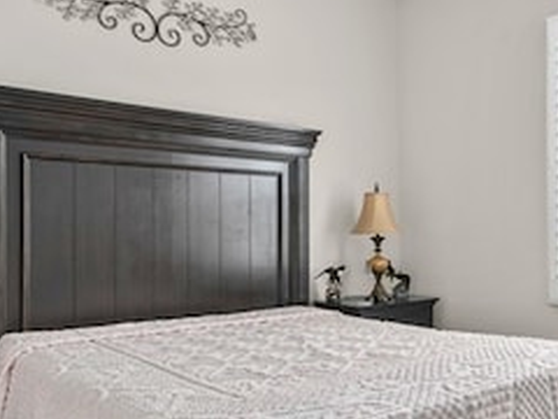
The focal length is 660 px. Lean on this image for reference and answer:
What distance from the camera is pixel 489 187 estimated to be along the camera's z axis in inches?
157

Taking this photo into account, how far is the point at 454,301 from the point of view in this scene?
4.19m

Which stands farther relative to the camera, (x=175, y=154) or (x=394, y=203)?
(x=394, y=203)

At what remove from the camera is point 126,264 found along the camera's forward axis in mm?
3494

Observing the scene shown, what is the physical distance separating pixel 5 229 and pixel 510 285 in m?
2.62

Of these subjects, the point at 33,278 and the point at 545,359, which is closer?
the point at 545,359

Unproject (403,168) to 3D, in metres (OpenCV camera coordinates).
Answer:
(0.90, -0.29, 4.65)

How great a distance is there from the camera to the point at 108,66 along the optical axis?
3653 mm

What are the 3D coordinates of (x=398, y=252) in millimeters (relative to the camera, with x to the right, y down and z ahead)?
(859, 304, 4594)

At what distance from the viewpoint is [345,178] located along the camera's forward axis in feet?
14.5

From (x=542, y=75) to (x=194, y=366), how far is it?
102 inches

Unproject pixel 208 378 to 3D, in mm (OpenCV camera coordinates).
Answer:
(-199, 524, 2136)

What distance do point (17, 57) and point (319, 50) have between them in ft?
5.70

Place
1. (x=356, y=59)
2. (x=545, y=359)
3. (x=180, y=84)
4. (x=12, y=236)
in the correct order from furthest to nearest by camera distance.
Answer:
(x=356, y=59), (x=180, y=84), (x=12, y=236), (x=545, y=359)

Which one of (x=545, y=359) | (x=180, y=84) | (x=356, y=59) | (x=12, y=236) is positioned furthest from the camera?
(x=356, y=59)

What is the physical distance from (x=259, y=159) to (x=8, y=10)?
135 cm

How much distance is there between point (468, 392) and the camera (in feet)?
5.78

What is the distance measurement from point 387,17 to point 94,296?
2735 millimetres

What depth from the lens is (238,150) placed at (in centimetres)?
384

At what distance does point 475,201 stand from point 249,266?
4.77ft

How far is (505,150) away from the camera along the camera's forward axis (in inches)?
153

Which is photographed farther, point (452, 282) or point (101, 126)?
point (452, 282)

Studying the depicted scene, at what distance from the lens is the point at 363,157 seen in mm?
4517
